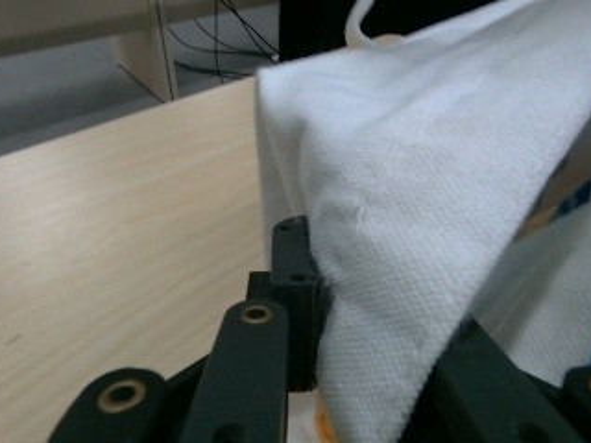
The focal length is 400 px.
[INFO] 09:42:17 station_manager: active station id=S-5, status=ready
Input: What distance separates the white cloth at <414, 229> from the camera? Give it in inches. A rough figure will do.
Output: about 3 inches
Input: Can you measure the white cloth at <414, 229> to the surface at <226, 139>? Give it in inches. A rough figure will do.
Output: about 14 inches
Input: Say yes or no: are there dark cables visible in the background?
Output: Yes, there are dark cables visible in the background.
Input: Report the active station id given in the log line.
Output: The active station id is S-5.
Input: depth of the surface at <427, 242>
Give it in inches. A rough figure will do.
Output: about 3 inches
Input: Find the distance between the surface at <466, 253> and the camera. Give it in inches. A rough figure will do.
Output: about 3 inches
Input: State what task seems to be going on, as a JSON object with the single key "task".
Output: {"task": "handling a piece of fabric with a gripper"}
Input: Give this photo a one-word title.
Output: Cloth
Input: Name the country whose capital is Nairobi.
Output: Kenya
